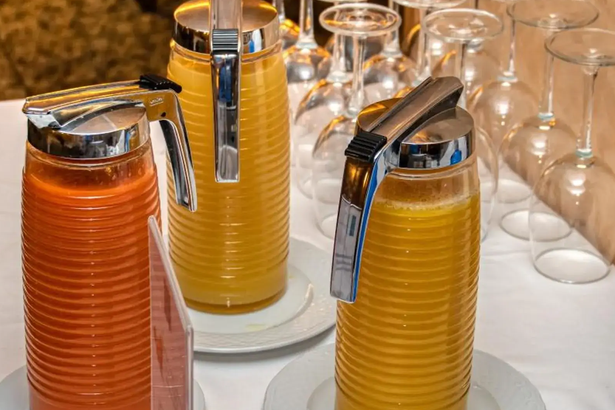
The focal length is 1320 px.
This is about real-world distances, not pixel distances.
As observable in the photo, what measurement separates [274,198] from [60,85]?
99.1 inches

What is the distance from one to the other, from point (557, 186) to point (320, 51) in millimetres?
337

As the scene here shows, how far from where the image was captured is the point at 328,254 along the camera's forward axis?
1225 millimetres

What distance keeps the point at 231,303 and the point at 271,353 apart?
64 millimetres

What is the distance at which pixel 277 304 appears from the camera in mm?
1128

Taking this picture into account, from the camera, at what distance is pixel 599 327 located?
1139 millimetres

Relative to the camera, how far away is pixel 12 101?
1.54m

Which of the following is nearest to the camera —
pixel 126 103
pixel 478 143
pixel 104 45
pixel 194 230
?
pixel 126 103

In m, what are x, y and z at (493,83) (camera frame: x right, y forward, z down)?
(0.19, 1.35, -0.12)

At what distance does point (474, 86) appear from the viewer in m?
1.46

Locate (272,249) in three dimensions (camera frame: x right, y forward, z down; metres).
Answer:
(-0.03, 1.11, 0.04)

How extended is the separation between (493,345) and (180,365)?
433mm

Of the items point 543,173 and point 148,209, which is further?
point 543,173

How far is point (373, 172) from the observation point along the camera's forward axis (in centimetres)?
81

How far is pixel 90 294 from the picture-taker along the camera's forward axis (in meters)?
0.89

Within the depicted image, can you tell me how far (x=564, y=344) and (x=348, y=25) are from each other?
0.34m

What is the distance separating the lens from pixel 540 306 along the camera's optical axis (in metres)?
1.17

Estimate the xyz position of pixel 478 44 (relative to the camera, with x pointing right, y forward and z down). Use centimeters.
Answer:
(16, 125, -15)

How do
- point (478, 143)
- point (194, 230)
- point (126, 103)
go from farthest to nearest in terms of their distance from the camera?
point (478, 143) > point (194, 230) > point (126, 103)

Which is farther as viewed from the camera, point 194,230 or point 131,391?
point 194,230

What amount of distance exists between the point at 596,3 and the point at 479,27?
0.21m

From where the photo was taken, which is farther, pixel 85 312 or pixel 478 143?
pixel 478 143

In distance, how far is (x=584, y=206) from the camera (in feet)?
4.18
